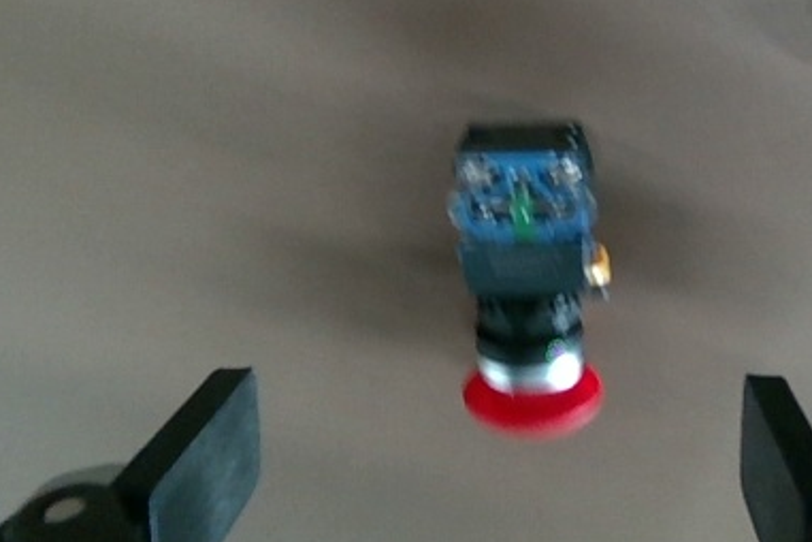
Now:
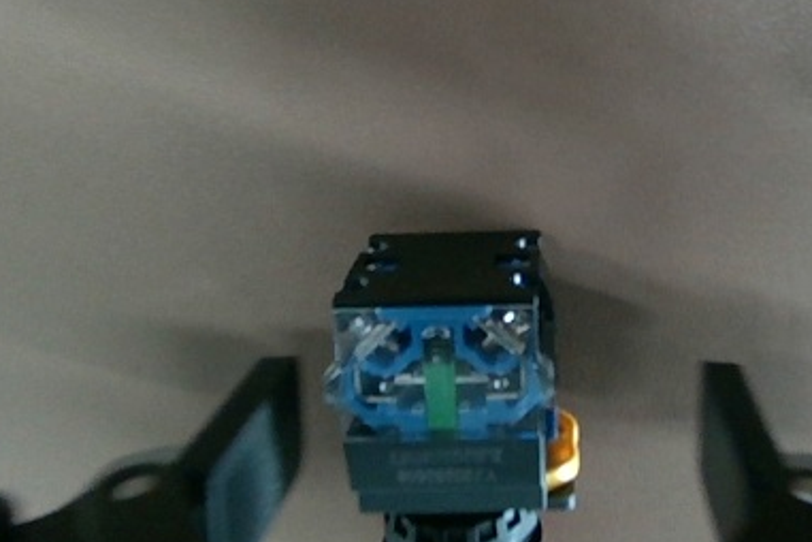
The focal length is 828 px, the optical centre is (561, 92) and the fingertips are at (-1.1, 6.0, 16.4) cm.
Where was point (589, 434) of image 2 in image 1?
[614, 277]
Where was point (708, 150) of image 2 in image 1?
[692, 69]
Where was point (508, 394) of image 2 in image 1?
[566, 213]
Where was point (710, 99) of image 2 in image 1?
[693, 35]
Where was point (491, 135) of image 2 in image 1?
[534, 66]
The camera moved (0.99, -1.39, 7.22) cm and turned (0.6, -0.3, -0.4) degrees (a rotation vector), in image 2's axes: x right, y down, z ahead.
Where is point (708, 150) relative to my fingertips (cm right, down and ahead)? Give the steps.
Same point in image 1: (692, 69)
Lens distortion: small
With the camera's turn undone = (692, 69) rotated by (-0.6, 0.3, 0.4) degrees = (697, 79)
Disparity in y = 79 − 150 = -71 px
Pixels from centre = 79 − 92 = -13 px
Depth = (focal length × move down − pixels from centre × move ahead) ÷ disparity = (828 × (-1.39) − (-13) × 7.22) ÷ (-71) = (-1150.92 − (-93.86)) ÷ (-71) = -1057.06 ÷ (-71) = 14.9 cm
Right of the camera = (x − centre x) × depth ÷ focal length = (708 − 561) × 14.9 ÷ 828 = 2.6 cm
Down from the camera = (y − centre y) × depth ÷ focal length = (150 − 92) × 14.9 ÷ 828 = 1.0 cm
Offset = (right, down, depth) − fingertips = (2.6, 1.0, 14.9) − (-1.1, 6.0, 16.4) = (3.7, -5.0, -1.5) cm
Between the fingers? no
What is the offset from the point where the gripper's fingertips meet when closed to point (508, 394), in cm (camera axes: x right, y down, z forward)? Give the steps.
Same point in image 1: (566, 213)
Lens distortion: small
With the camera's turn undone = (566, 213) rotated by (-0.6, 0.3, 0.4) degrees = (569, 222)
Disparity in y = 222 − 394 = -172 px
Pixels from centre = 222 − 92 = 130 px
Depth = (focal length × move down − pixels from centre × move ahead) ÷ disparity = (828 × (-1.39) − 130 × 7.22) ÷ (-172) = (-1150.92 − 938.6) ÷ (-172) = -2089.52 ÷ (-172) = 12.1 cm
Right of the camera = (x − centre x) × depth ÷ focal length = (508 − 561) × 12.1 ÷ 828 = -0.8 cm
Down from the camera = (y − centre y) × depth ÷ focal length = (394 − 92) × 12.1 ÷ 828 = 4.4 cm
Offset = (right, down, depth) − fingertips = (-0.8, 4.4, 12.1) − (-1.1, 6.0, 16.4) = (0.3, -1.6, -4.3) cm
Between the fingers? no
